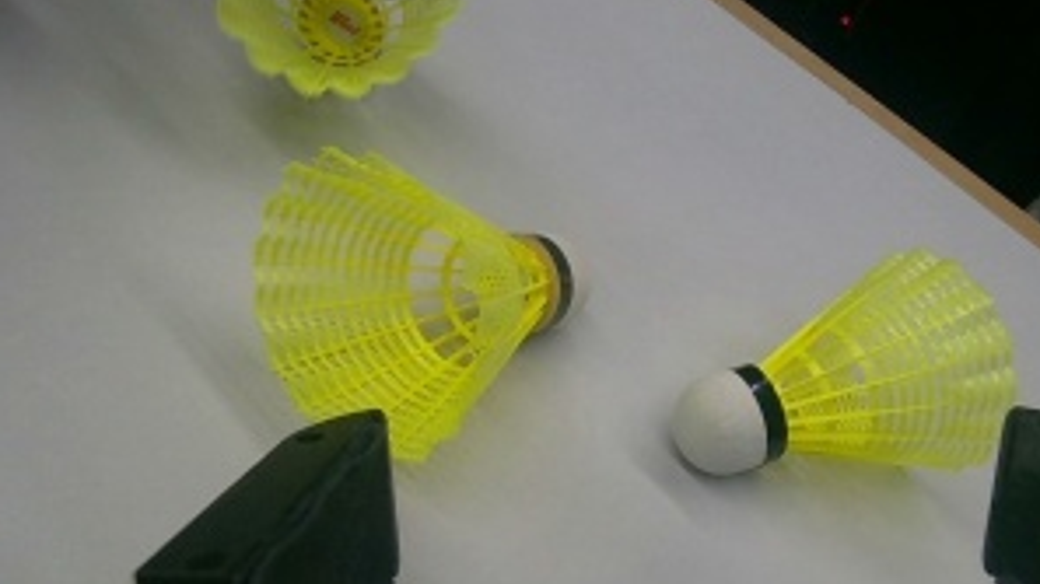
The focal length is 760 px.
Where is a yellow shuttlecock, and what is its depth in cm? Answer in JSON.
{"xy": [334, 33], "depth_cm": 22.0}
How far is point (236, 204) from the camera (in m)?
0.205
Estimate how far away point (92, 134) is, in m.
0.203
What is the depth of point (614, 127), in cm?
31.3
